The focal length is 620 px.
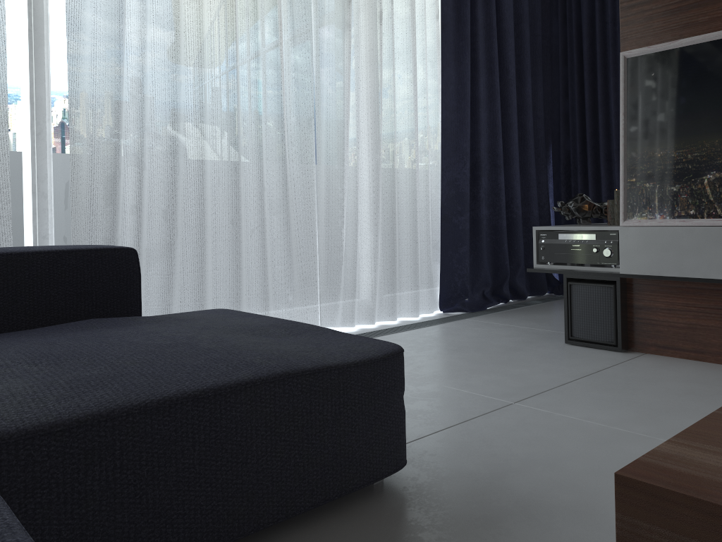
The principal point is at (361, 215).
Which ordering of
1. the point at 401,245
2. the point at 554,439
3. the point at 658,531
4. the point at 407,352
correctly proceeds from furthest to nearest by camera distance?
the point at 401,245 → the point at 407,352 → the point at 554,439 → the point at 658,531

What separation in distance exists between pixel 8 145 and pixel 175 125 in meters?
0.59

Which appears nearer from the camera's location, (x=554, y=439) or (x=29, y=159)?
(x=554, y=439)

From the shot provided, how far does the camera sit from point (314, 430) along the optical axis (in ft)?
3.75

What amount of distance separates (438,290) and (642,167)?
147 centimetres

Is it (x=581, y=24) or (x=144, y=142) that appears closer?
(x=144, y=142)

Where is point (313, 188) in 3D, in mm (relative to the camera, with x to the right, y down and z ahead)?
(-226, -126, 2962)

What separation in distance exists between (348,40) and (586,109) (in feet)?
6.14

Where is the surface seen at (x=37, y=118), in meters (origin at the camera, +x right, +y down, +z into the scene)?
(-1.18, -0.36, 2.28)

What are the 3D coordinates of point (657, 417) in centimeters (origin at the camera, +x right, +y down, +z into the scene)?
(81, 55, 171)

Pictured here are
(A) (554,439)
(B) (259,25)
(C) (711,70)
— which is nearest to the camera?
(A) (554,439)

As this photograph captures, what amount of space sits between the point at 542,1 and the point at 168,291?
3286 millimetres

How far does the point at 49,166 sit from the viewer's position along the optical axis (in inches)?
91.0

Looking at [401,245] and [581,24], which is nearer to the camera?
[401,245]

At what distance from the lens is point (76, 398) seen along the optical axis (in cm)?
93

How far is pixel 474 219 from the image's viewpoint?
3794 millimetres

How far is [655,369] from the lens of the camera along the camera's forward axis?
2222 millimetres

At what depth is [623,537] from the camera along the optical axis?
54 centimetres

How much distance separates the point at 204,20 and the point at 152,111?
450mm

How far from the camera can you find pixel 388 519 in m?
1.17

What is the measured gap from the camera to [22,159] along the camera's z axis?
2273 millimetres

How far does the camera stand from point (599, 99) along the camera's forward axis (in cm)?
403

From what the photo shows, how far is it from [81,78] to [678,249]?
7.50ft
